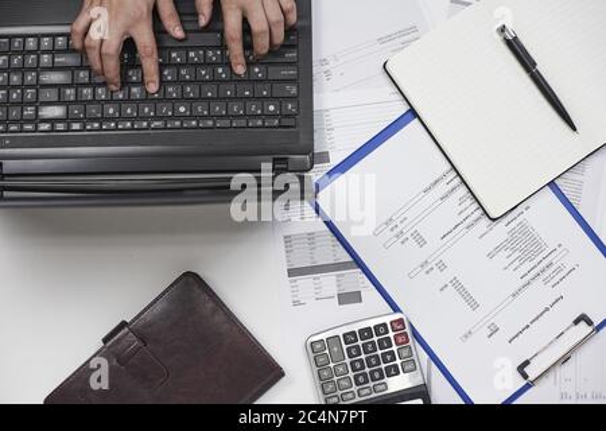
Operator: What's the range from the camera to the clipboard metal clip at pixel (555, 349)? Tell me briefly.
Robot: Looking through the camera, the clipboard metal clip at pixel (555, 349) is about 1.069 m away.
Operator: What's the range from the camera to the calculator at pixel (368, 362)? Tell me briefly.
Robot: Looking through the camera, the calculator at pixel (368, 362) is about 1.066 m away.
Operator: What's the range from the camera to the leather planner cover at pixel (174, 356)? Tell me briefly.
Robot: Looking through the camera, the leather planner cover at pixel (174, 356) is about 1.064 m away.
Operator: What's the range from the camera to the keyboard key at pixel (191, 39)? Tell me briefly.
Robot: Looking through the camera, the keyboard key at pixel (191, 39) is about 1.028 m away.
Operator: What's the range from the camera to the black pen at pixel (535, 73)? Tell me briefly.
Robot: Looking through the camera, the black pen at pixel (535, 73) is about 1.074 m away.
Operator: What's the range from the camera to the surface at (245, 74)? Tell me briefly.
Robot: Looking through the camera, the surface at (245, 74) is about 1.025 m away.
